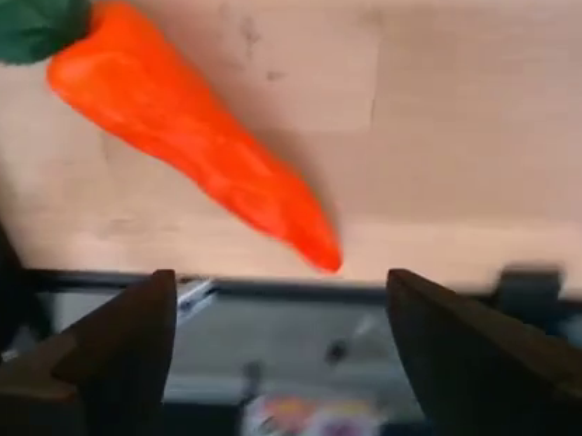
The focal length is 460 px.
**Now find how far point x=163, y=174 is from point x=398, y=136.
(1) 3.3 centimeters
(2) 17.7 centimeters
(3) 10.1 centimeters
(4) 5.8 centimeters**
3

**What distance is point x=413, y=363 from the camera at?
(1) 6.5 centimeters
(2) 9.4 centimeters
(3) 19.7 centimeters
(4) 13.6 centimeters**
2

**Not the pixel distance, the real one: how far is point x=568, y=37 from point x=258, y=59?
(1) 4.8 centimeters
(2) 46.2 centimeters
(3) 10.2 centimeters
(4) 21.7 centimeters**
3

**Tell me the distance from the viewpoint to point x=97, y=376.
(1) 9.9 centimeters
(2) 6.1 centimeters
(3) 3.8 centimeters**
2

**In three-dimensional space, how far apart are point x=413, y=363 and point x=278, y=150?
(1) 6.0 centimeters
(2) 3.1 centimeters
(3) 1.6 centimeters
(4) 11.5 centimeters**
4

